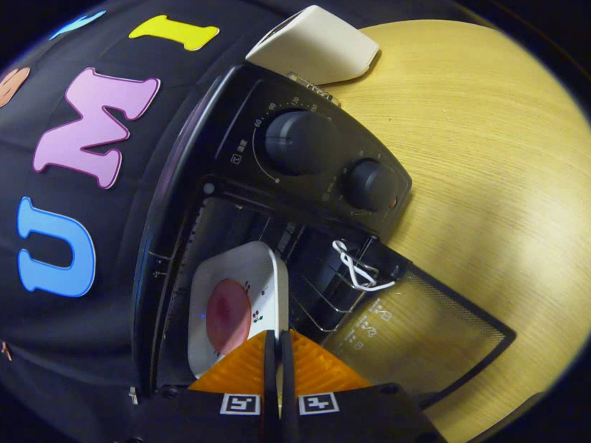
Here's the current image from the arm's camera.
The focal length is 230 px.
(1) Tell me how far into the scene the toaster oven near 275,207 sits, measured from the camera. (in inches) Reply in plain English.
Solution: The distance between the lens and the toaster oven near 275,207 is 5 inches.
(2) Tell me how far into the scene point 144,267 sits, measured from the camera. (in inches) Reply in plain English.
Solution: The distance between the lens and point 144,267 is 4 inches.
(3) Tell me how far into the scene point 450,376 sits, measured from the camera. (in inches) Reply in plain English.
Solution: The distance between the lens and point 450,376 is 5 inches.
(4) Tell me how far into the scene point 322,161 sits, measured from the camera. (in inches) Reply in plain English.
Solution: The distance between the lens and point 322,161 is 4 inches.
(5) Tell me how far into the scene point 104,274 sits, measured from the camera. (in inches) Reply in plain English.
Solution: The distance between the lens and point 104,274 is 20 inches.
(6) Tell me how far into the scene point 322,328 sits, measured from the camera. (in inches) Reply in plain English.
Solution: The distance between the lens and point 322,328 is 8 inches.
